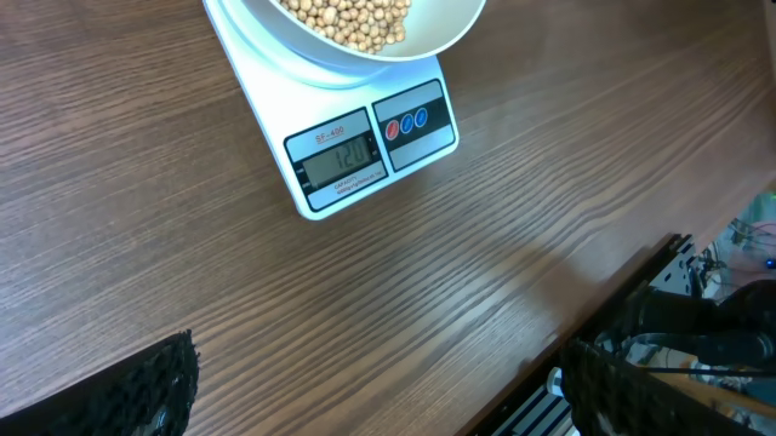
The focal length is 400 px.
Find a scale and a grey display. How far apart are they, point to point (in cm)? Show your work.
Scale: at (357, 125), depth ≈ 28.3 cm
Grey display: at (346, 158), depth ≈ 28.2 cm
Difference in the image plane ≈ 2.5 cm
Depth difference = 28.3 − 28.2 = 0.1 cm
Distance = √(difference in the image plane² + depth difference²) = √(2.5² + 0.1²) = 2.5 cm
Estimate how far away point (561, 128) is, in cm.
41.9
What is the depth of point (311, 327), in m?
0.29
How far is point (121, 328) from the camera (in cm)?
23.5
